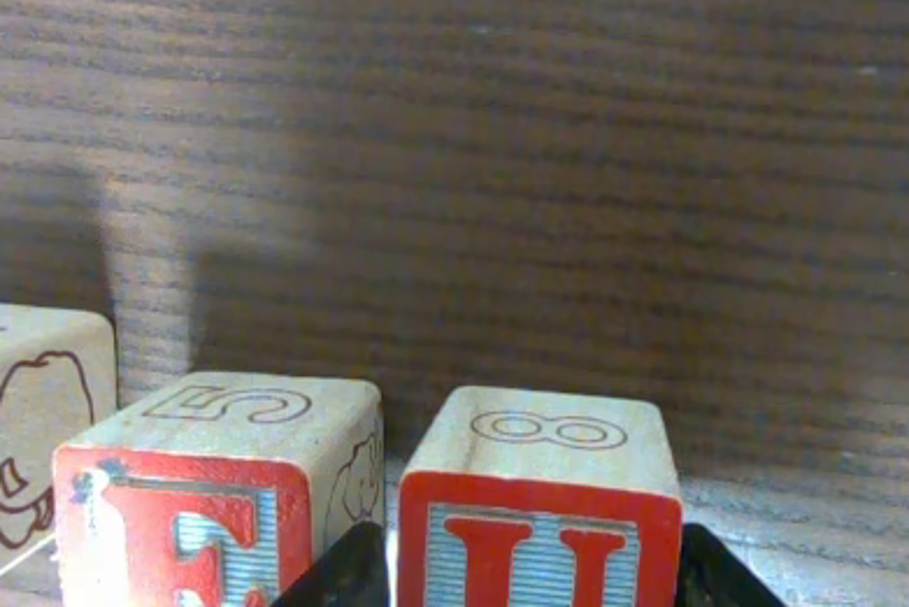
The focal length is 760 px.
How far away does the block at 542,517 sit from the point where this was shot in centimeters?
=> 7.8 cm.
left or right to line up w/ the cube at 217,484?
=> Left.
need to line up on the block at 542,517, how much each way
Give it in centimeters.
=> 0.3 cm to the right and 1.8 cm up, then it's aligned.
